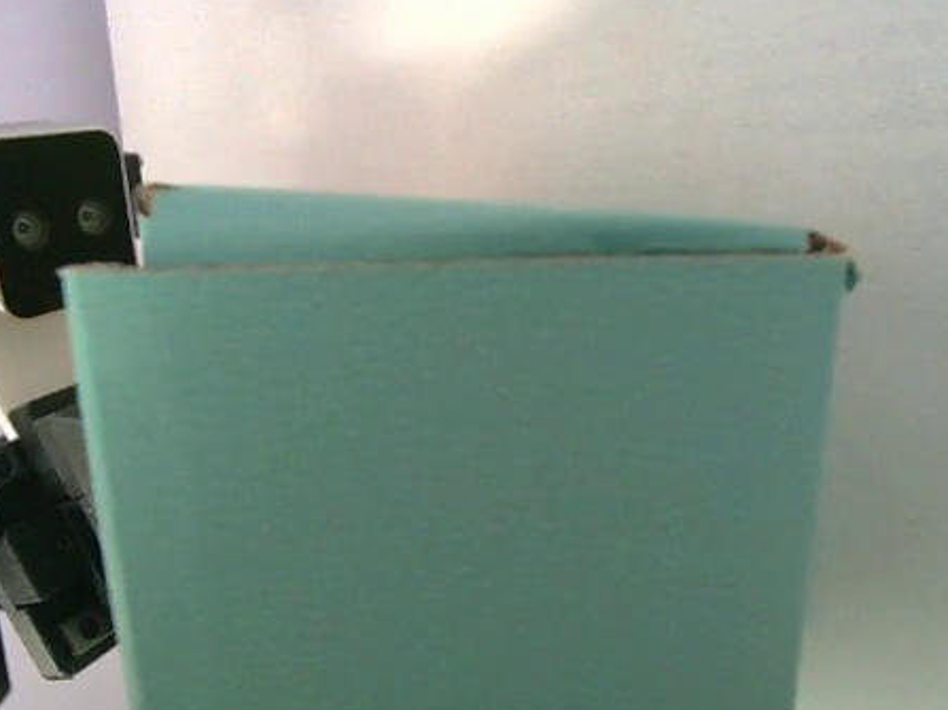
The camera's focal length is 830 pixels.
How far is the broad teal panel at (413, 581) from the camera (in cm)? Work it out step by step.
Actual size ≈ 4.3 cm
Edges: (109, 581), (806, 581)
Size in the image = 806 - 109 = 697 px
Distance from the camera = focal length × actual size / size in the image = 830 × 4.3 / 697 = 5.1 cm
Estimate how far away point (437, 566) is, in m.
0.050
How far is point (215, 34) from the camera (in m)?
0.371
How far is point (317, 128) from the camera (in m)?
0.289
